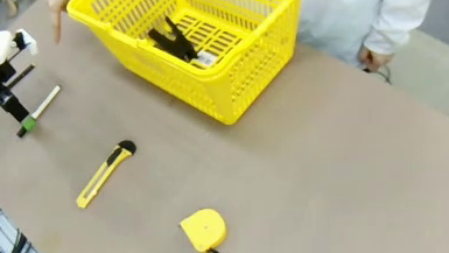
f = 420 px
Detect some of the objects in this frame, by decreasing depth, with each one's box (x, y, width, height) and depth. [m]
black clamp: [148, 16, 50, 47], 0.769 m
yellow utility knife: [76, 140, 60, 69], 0.725 m

